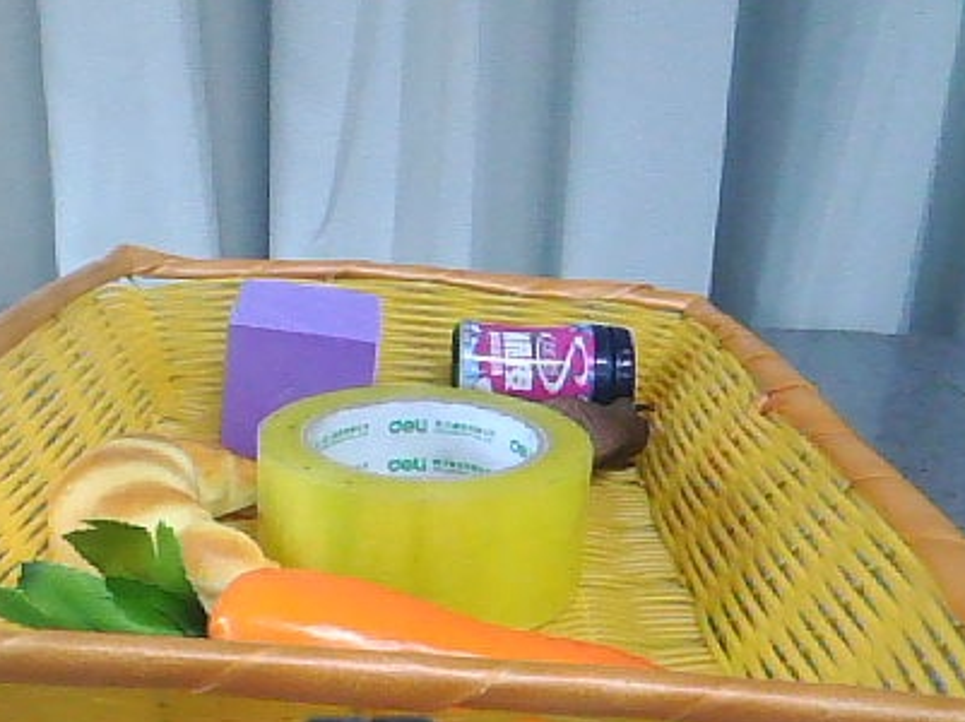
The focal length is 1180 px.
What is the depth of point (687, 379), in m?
0.511
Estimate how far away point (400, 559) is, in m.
0.343
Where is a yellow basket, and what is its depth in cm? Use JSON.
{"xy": [853, 663], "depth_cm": 29.2}
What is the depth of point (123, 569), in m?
0.325
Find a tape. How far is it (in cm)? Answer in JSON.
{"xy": [441, 494], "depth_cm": 34.0}
